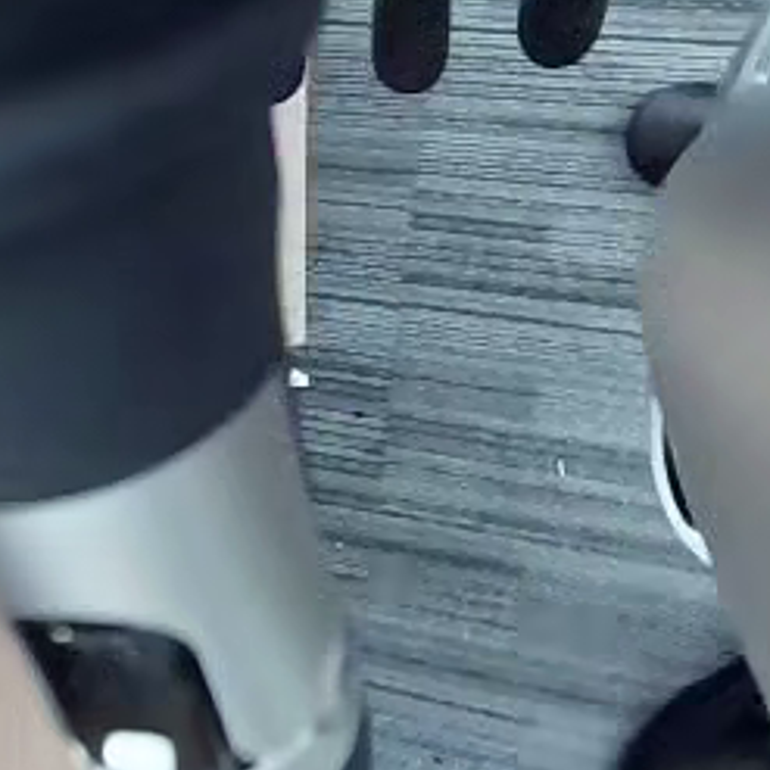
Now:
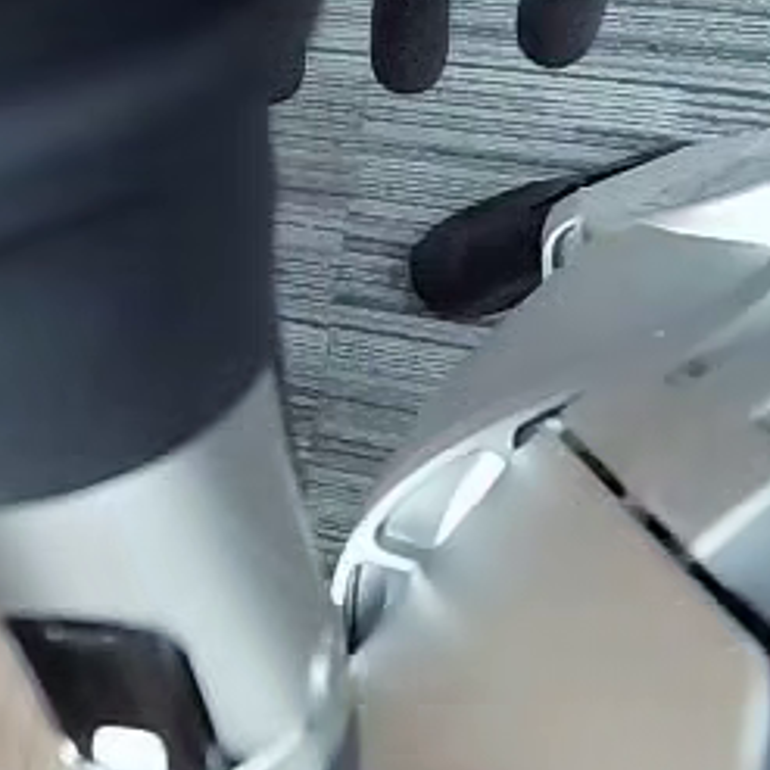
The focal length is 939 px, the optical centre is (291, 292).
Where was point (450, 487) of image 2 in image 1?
moved
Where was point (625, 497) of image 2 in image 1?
moved
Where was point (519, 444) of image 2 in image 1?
moved
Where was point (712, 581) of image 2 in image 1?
moved
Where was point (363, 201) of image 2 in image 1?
[426, 178]
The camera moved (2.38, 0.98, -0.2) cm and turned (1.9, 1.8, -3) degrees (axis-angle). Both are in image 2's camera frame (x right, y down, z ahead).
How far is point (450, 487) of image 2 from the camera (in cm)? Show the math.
Same point in image 1: it moved, so can't triangulate
Depth by eye: about 10.4 cm
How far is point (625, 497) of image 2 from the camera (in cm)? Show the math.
Same point in image 1: it moved, so can't triangulate
Depth by eye: about 9.0 cm
